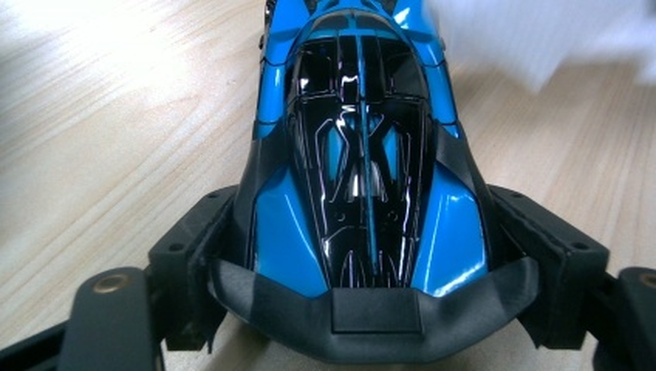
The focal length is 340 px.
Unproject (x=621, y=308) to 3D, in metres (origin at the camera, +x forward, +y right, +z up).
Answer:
(0.051, 0.044, -0.019)

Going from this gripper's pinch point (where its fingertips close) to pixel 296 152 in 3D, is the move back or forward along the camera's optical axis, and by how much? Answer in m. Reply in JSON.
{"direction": "back", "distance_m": 0.033}

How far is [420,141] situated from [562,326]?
47 mm

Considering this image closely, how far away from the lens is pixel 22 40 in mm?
153

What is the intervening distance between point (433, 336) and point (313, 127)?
0.051 m

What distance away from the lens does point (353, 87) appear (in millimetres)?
84

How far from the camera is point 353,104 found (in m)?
0.082

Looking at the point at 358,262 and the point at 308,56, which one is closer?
the point at 358,262

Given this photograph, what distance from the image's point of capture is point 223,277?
63 millimetres

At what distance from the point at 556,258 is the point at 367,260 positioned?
3.4 centimetres

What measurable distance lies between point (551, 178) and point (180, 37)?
0.167 metres

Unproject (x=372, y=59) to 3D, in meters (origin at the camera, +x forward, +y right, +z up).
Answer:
(0.088, 0.011, 0.033)

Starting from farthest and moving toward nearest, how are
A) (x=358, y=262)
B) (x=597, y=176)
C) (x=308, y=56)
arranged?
(x=597, y=176) → (x=308, y=56) → (x=358, y=262)

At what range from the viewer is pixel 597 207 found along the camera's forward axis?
0.371 ft

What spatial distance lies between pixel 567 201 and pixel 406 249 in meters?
0.080

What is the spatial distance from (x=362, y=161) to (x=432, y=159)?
0.017 metres

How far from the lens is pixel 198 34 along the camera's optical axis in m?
0.157

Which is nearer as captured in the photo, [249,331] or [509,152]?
[249,331]

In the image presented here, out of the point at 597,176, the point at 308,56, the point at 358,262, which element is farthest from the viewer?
the point at 597,176

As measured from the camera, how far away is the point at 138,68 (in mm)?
145

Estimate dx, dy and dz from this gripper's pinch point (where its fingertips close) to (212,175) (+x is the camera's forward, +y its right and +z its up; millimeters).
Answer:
(5, -50, 11)

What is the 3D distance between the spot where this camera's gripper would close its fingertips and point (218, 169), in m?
0.051

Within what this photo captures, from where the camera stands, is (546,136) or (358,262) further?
(546,136)

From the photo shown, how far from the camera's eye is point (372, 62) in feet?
0.287

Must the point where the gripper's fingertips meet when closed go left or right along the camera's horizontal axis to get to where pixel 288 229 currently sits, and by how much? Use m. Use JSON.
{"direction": "left", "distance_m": 0.018}

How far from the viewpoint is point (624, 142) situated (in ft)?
0.417

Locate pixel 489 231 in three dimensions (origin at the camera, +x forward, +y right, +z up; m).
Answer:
(0.072, 0.035, -0.010)
